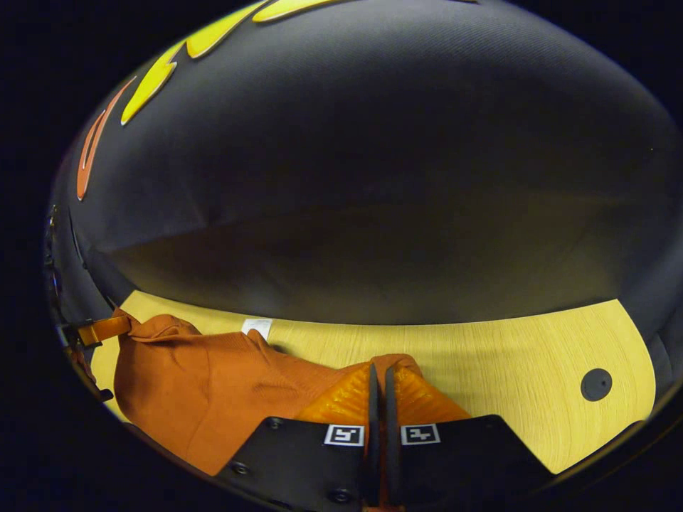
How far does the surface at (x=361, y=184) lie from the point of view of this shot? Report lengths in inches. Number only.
5.0

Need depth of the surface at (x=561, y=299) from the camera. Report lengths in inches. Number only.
6.9

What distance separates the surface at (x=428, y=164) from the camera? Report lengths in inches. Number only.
4.3

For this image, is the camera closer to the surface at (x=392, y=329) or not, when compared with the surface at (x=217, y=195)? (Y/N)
N

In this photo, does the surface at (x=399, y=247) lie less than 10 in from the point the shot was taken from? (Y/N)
Y

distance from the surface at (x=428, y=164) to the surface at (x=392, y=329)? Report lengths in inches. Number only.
8.6

